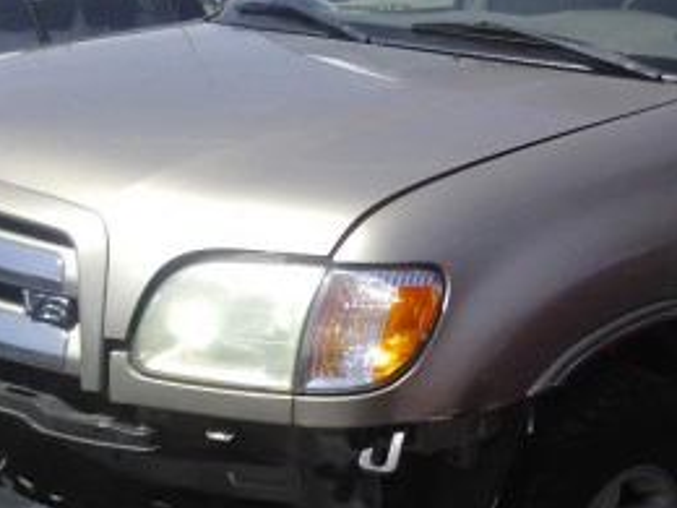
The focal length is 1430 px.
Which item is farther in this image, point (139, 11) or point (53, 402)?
point (139, 11)

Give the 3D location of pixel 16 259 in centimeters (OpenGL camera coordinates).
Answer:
(-58, -1, -267)

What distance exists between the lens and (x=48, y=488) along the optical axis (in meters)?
2.84

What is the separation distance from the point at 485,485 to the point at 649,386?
532 millimetres

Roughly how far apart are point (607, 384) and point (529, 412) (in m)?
0.32

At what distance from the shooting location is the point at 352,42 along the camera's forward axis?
373 centimetres

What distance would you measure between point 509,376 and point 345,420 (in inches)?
13.2

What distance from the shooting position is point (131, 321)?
8.25ft

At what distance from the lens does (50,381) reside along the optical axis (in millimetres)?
2690

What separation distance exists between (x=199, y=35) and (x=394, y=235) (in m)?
1.66

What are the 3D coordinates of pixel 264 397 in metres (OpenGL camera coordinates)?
(-0.12, -0.24, -2.42)

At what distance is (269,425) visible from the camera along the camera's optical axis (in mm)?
2445

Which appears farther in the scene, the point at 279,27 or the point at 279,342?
the point at 279,27

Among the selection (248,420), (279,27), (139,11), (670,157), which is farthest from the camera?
(139,11)

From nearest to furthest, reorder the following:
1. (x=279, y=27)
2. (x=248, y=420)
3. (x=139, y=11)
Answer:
(x=248, y=420) < (x=279, y=27) < (x=139, y=11)

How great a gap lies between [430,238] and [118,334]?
56cm

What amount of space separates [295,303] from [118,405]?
0.39 m

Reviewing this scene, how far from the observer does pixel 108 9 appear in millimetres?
6352

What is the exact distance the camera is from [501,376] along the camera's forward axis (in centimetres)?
254

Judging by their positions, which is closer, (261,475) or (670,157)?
(261,475)

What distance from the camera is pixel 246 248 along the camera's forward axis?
249cm

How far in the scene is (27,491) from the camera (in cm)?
285

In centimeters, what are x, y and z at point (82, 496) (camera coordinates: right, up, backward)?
(-49, -47, -280)
